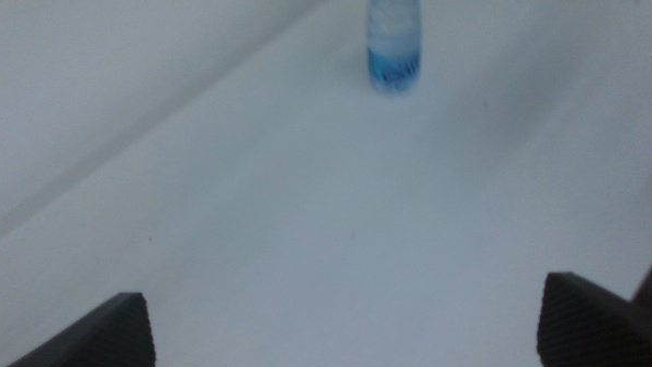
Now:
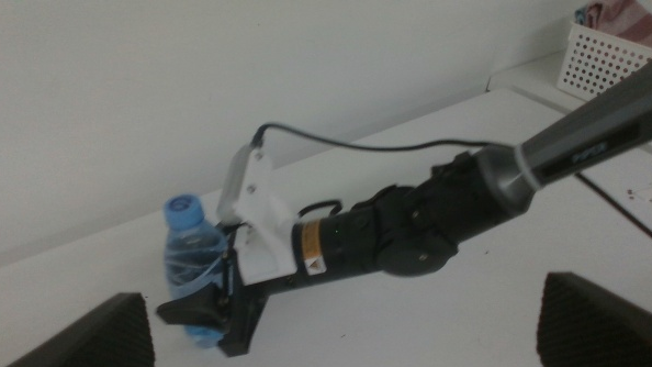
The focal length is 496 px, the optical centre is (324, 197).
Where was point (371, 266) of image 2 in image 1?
moved
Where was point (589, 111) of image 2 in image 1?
moved
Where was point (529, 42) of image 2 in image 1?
out of view
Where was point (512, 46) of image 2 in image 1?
out of view
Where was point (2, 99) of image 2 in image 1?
out of view
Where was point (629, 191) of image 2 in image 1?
out of view
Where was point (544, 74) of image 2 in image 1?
out of view
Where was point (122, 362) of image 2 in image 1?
on the gripper
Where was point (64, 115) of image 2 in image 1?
[3, 68]
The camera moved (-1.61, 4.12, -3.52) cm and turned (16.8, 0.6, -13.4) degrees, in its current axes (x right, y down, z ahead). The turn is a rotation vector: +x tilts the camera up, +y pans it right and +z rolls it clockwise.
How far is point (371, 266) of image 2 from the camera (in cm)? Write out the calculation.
In image 1: it moved, so can't triangulate
Depth by eye ≈ 39.3 cm
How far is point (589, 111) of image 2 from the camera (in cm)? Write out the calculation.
In image 1: it moved, so can't triangulate
Depth by eye ≈ 30.8 cm
